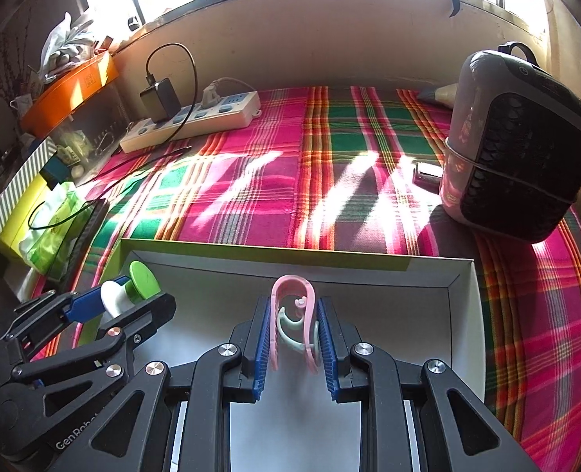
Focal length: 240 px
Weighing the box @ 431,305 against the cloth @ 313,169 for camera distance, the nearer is the box.
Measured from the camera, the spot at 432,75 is 30 cm away.
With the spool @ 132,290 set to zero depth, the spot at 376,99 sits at 18 cm.
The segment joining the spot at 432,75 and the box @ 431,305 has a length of 41 cm.
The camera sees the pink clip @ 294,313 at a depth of 12 cm.
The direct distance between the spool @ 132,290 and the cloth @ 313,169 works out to 18 cm.
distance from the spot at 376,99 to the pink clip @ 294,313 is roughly 32 cm
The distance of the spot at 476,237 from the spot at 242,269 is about 17 cm.
